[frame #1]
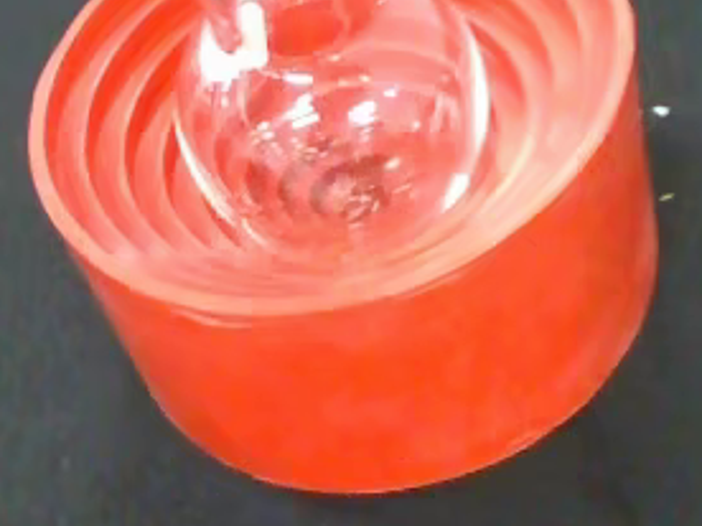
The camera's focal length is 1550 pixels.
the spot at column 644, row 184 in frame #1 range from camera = 24.3 cm
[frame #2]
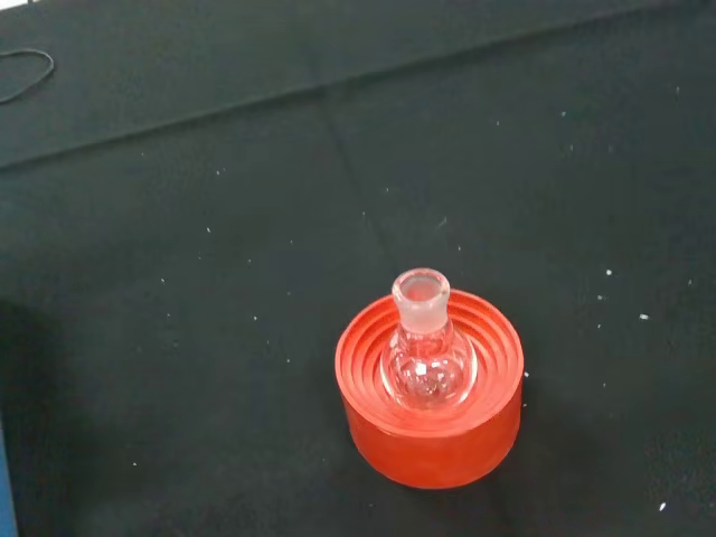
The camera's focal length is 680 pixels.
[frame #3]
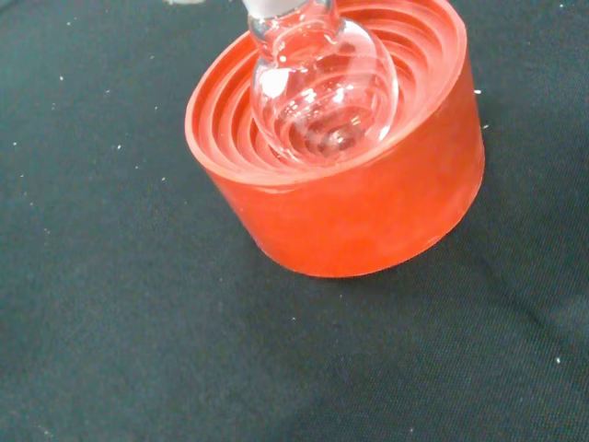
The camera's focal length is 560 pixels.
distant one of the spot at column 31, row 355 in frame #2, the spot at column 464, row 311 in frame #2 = The spot at column 31, row 355 in frame #2
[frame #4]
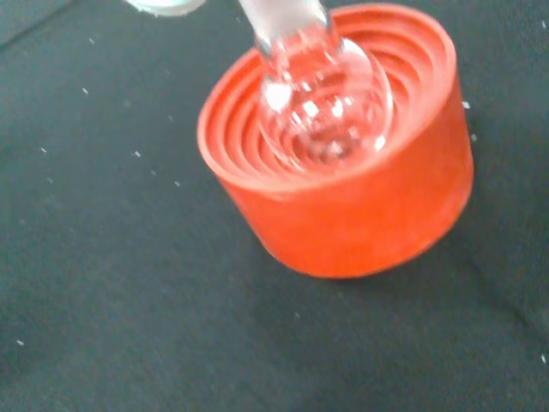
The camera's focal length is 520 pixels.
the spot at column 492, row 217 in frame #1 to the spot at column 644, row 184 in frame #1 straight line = 4.0 cm
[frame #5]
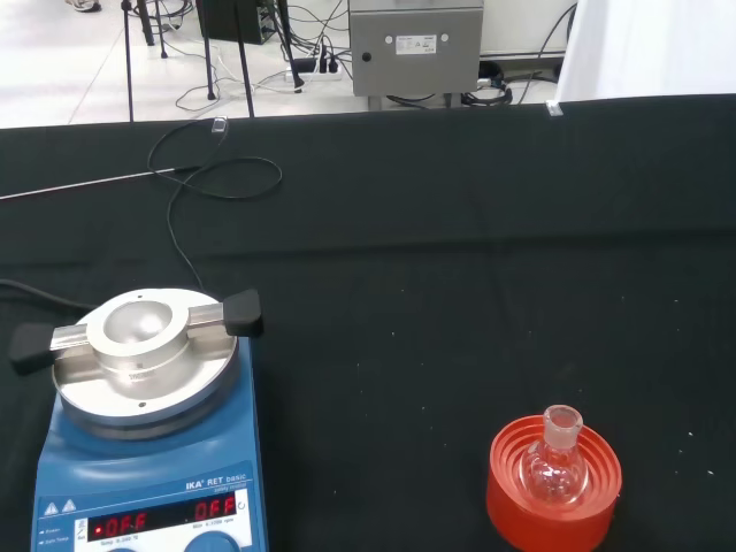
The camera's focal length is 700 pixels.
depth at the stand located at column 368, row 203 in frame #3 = 15.9 cm
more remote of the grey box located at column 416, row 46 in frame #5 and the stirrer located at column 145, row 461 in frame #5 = The grey box
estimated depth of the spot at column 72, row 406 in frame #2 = 40.6 cm
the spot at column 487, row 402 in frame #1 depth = 22.9 cm
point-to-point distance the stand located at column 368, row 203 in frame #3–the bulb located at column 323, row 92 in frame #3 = 3.9 cm
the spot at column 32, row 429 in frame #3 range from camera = 19.8 cm
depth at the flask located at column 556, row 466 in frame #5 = 50.9 cm
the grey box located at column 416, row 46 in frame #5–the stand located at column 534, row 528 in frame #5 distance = 205.1 cm
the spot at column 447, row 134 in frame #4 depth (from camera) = 16.5 cm
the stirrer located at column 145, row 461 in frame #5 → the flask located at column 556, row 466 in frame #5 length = 29.7 cm
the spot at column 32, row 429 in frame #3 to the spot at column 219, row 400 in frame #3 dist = 7.2 cm
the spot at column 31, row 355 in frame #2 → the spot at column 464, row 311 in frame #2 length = 27.5 cm
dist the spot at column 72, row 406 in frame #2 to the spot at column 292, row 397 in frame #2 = 13.2 cm
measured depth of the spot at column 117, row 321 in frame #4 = 22.1 cm
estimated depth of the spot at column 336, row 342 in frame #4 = 17.9 cm
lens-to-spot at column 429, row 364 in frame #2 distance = 33.1 cm
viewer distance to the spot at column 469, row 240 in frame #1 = 20.7 cm
